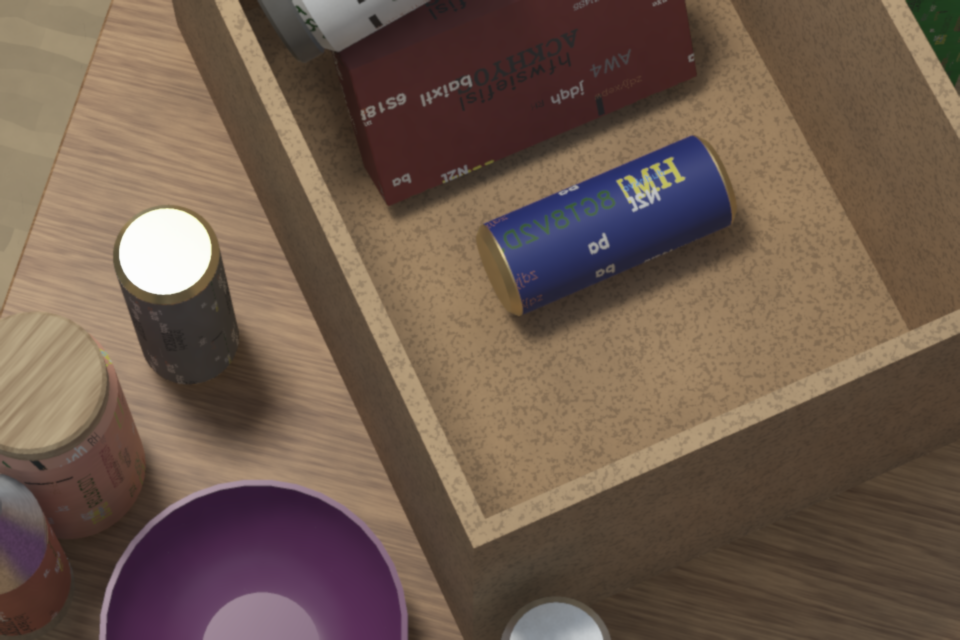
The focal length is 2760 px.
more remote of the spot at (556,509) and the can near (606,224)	The can near (606,224)
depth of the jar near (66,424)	1.32 metres
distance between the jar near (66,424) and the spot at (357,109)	0.25 metres
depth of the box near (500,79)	1.47 metres
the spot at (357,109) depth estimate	1.45 metres
